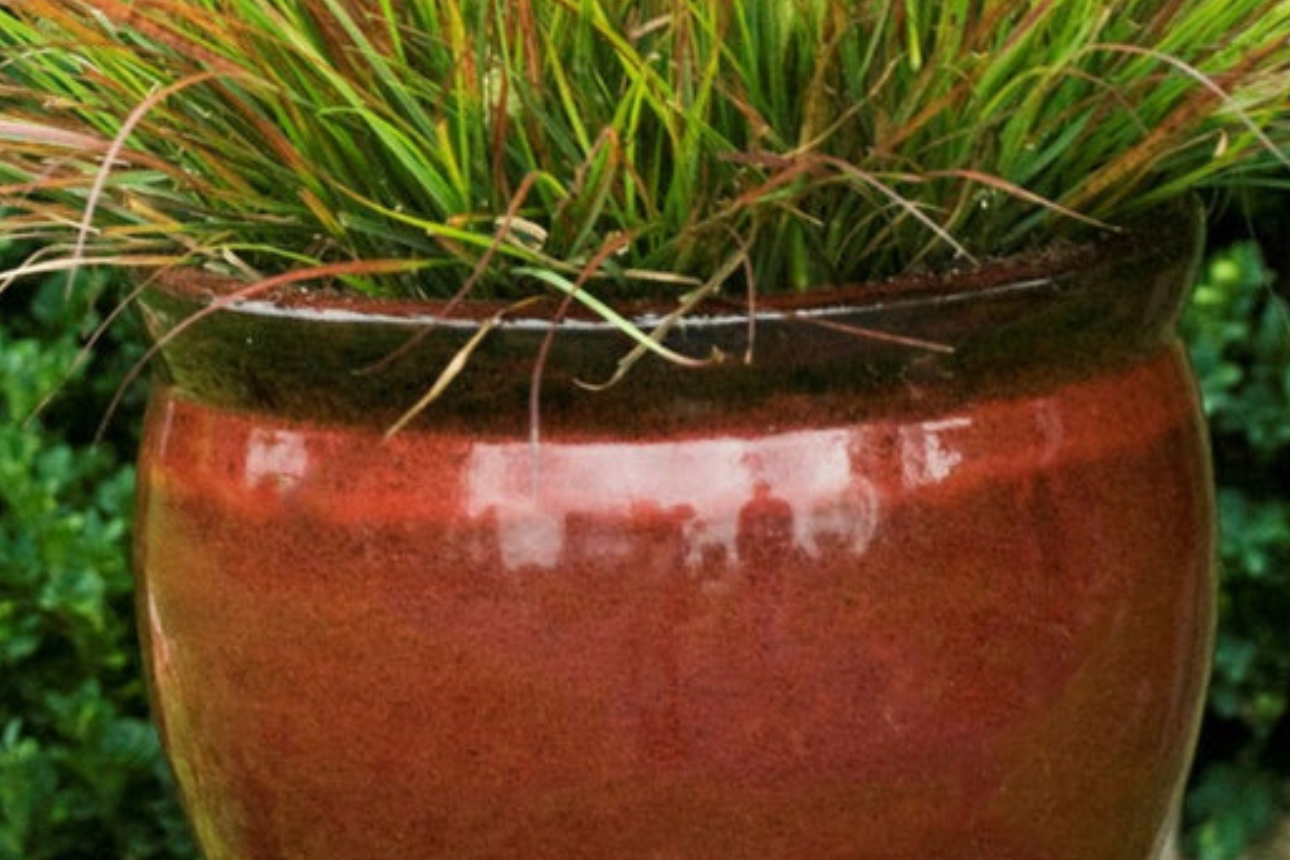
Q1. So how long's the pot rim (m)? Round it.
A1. 0.3 meters

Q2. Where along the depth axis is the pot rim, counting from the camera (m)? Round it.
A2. 1.4 meters

